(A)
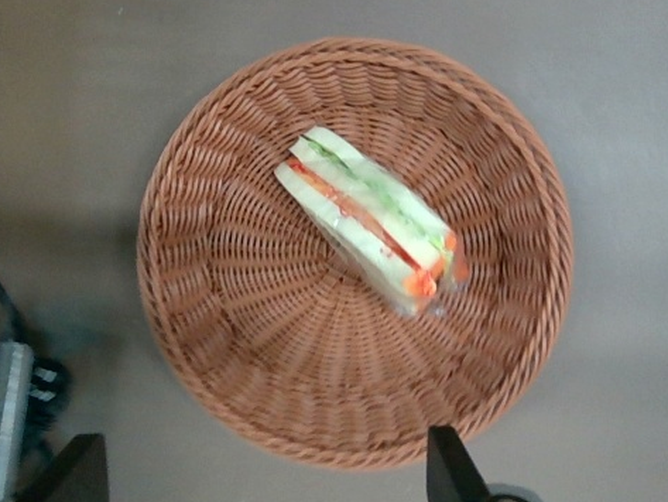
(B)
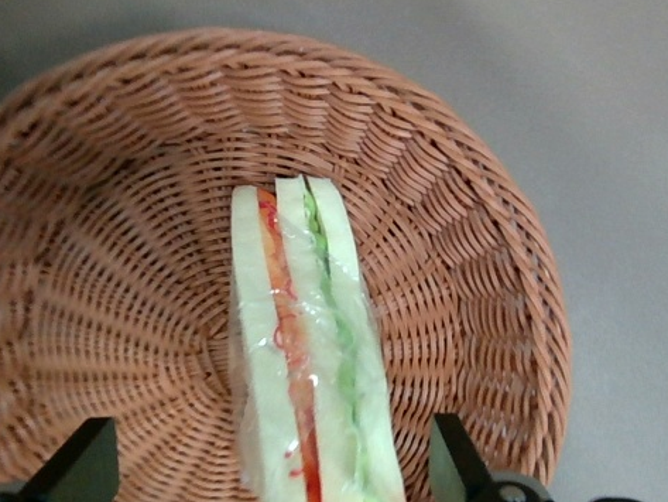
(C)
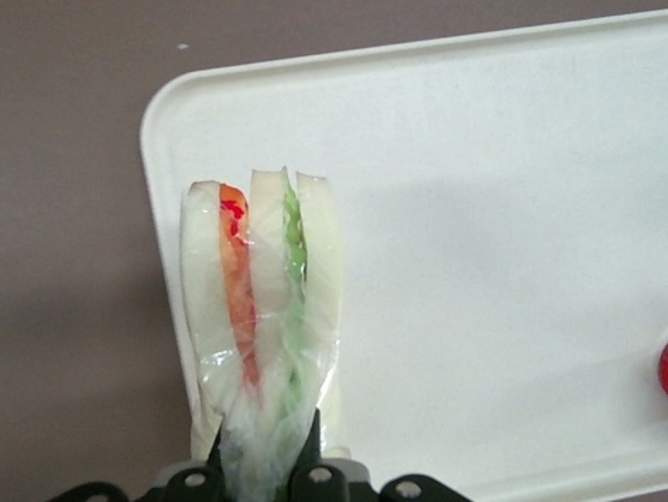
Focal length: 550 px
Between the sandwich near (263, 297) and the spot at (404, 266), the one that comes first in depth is the sandwich near (263, 297).
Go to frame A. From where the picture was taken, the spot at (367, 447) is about 15.4 inches away.
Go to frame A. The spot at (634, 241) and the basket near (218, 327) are 12.7 inches apart.
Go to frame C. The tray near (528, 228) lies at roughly 11.9 inches from the camera.
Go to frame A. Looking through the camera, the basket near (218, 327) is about 16.6 inches away.
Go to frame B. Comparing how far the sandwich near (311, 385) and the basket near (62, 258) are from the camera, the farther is the basket.
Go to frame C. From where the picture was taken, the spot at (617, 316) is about 12.2 inches away.
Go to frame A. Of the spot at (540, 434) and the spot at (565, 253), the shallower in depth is the spot at (565, 253).
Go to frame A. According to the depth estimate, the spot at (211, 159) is 15.3 inches from the camera.
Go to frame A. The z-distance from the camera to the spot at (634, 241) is 16.1 inches.
